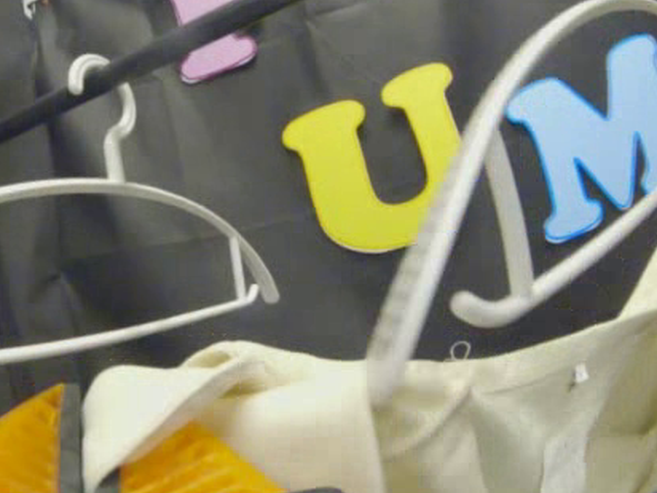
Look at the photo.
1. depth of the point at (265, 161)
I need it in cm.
89.5 centimeters
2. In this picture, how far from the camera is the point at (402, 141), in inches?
33.6 inches
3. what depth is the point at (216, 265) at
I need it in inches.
32.6 inches
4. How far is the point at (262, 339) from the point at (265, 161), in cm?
34.7 centimeters
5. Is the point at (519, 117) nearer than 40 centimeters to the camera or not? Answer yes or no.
no
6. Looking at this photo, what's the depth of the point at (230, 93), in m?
0.938 meters
